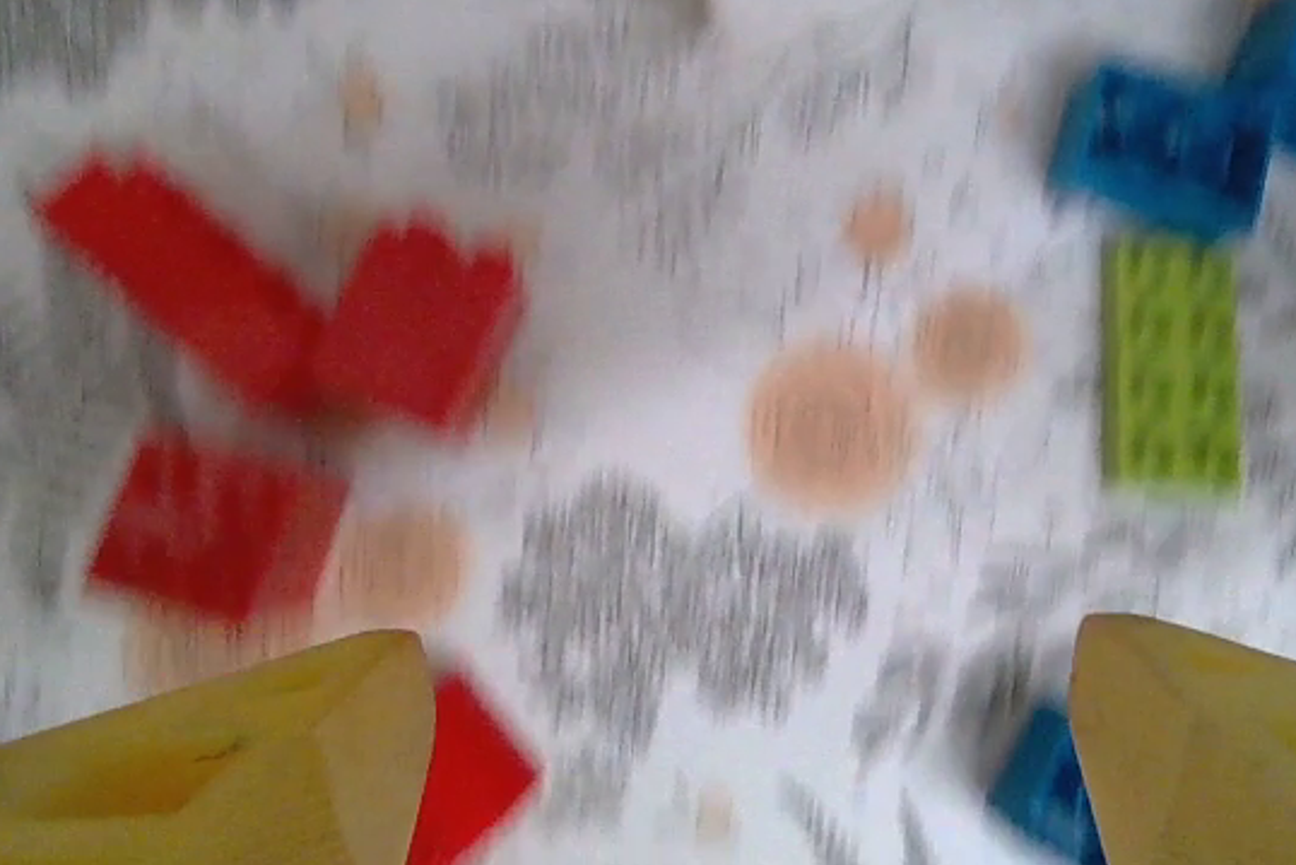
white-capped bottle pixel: Not in frame
